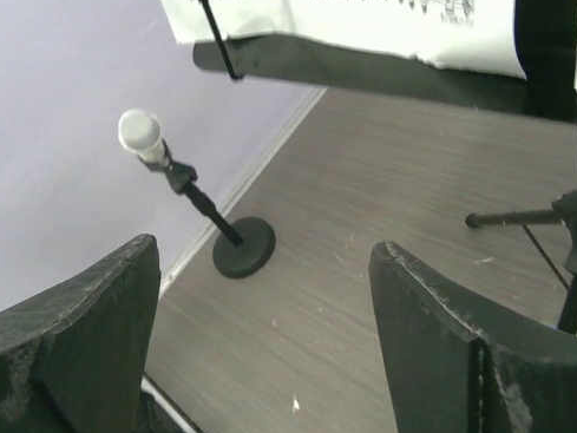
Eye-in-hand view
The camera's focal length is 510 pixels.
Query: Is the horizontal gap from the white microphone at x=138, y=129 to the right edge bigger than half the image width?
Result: yes
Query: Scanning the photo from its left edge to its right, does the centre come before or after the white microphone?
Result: after
